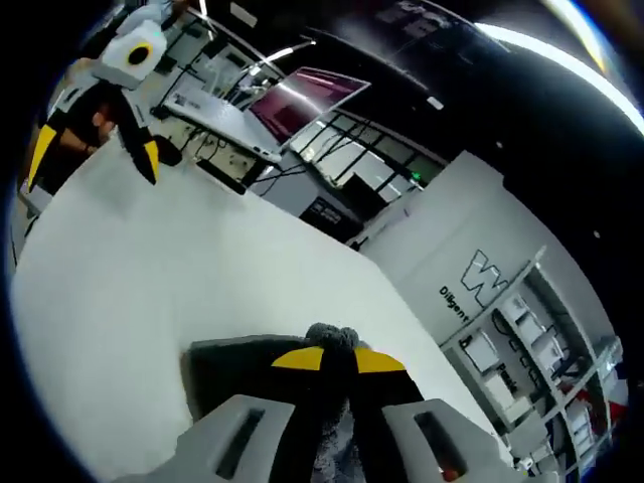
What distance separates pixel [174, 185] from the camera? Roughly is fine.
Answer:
29 centimetres.
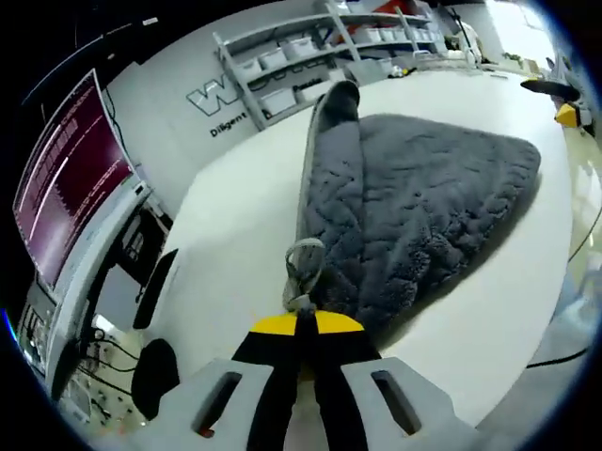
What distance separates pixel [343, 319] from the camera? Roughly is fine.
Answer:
9 centimetres.
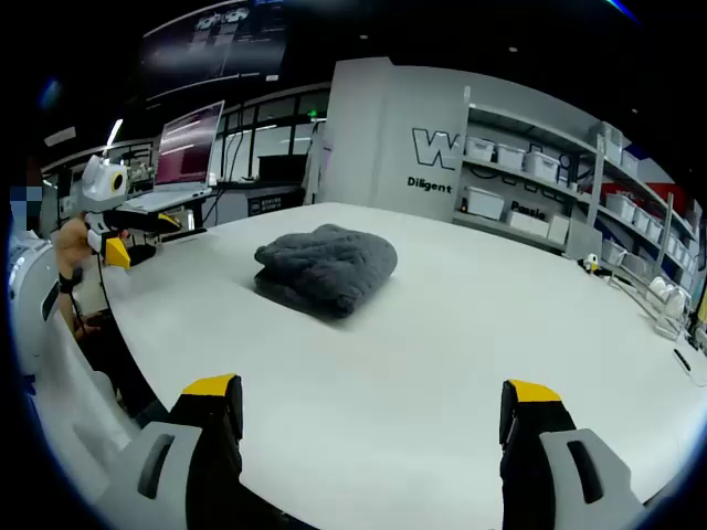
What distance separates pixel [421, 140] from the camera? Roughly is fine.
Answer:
242 centimetres.
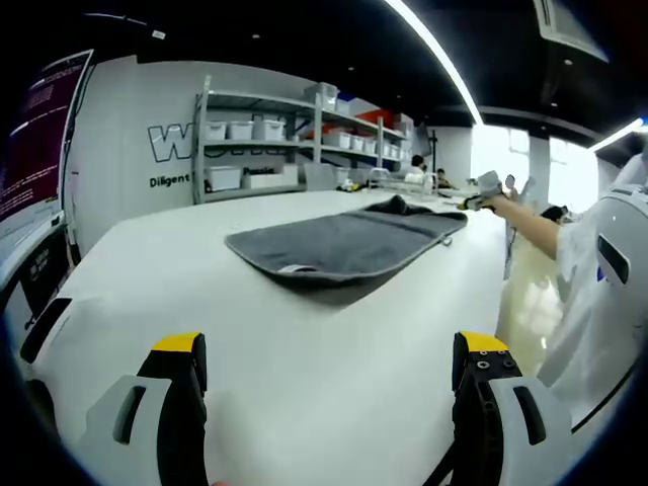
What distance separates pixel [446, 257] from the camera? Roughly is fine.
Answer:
36 centimetres.
